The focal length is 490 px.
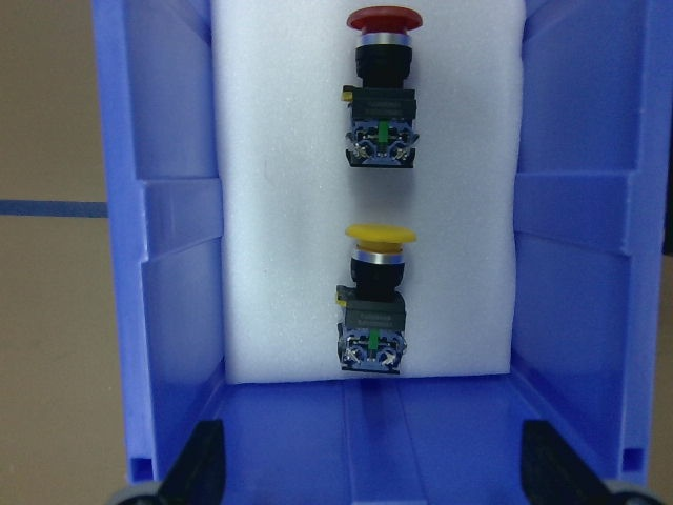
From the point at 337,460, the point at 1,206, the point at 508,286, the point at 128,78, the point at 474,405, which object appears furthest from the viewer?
the point at 1,206

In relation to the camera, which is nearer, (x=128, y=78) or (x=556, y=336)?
(x=128, y=78)

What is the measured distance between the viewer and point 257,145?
27.5 centimetres

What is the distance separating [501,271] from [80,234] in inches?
10.37

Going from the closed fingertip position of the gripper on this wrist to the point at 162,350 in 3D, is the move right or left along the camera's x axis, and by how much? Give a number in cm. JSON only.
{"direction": "left", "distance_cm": 8.4}

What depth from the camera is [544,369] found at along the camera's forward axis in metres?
0.25

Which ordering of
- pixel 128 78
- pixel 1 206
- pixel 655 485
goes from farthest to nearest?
1. pixel 655 485
2. pixel 1 206
3. pixel 128 78

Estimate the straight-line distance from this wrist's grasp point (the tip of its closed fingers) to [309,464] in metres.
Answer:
0.08

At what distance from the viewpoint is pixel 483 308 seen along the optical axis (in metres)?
0.29

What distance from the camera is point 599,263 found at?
19.6 centimetres

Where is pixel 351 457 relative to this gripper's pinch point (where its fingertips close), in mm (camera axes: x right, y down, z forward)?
(-7, 36, 65)

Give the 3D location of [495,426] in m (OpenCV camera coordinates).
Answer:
(0.078, 0.086, 0.245)

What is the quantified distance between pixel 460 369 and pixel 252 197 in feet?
0.52

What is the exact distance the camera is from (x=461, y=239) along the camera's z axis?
0.927 feet

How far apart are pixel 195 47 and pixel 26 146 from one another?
0.14 metres

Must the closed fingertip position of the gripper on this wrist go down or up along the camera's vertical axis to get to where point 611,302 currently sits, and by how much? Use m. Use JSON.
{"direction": "up", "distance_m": 0.039}

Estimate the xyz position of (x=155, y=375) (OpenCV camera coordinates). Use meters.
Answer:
(-0.071, 0.047, 0.189)

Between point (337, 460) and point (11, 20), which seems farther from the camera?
point (11, 20)

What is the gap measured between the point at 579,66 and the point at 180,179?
0.18 m

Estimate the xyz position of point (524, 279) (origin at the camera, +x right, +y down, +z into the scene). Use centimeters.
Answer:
(10.3, 1.4, 27.2)

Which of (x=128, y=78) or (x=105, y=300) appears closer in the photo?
(x=128, y=78)

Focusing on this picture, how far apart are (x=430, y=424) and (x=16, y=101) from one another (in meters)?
0.31

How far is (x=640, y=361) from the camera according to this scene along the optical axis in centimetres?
18.1

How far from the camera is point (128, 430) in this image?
0.19 meters

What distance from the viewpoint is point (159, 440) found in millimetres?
192

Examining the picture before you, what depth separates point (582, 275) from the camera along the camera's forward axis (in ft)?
0.68

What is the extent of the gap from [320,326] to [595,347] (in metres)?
0.15
